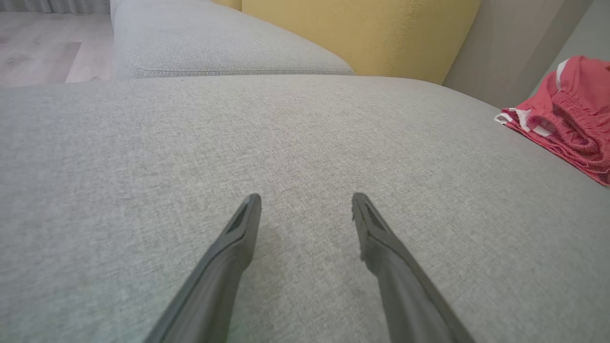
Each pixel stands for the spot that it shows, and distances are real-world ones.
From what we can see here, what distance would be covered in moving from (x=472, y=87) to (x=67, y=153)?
0.935 meters

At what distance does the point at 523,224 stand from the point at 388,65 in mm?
589

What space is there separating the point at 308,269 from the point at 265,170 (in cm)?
6.4

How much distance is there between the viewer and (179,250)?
9.3cm

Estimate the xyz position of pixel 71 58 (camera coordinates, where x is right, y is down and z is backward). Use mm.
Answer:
(-1318, -700, -1229)

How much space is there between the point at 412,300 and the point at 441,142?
0.196m

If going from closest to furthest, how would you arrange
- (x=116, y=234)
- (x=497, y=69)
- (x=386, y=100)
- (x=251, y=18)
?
(x=116, y=234) → (x=386, y=100) → (x=497, y=69) → (x=251, y=18)

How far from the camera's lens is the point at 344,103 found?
24.7 centimetres

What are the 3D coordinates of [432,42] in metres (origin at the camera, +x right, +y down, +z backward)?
(0.340, -0.378, -0.614)

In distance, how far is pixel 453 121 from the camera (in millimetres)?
271

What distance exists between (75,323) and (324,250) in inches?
3.59

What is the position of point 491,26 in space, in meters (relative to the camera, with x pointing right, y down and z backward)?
(0.529, -0.447, -0.638)

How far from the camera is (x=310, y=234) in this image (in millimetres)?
111

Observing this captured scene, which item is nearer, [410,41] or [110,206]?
[110,206]

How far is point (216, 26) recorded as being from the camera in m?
0.579

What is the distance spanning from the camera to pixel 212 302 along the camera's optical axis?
2.38 inches

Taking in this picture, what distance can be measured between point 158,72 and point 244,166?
388 millimetres

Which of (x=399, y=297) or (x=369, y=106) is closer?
(x=399, y=297)

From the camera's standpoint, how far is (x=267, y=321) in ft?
0.268

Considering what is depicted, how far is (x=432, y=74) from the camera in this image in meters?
0.699

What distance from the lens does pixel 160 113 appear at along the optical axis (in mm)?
171

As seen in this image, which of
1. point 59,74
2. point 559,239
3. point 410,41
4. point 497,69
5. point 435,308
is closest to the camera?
point 435,308

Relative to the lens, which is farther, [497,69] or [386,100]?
[497,69]
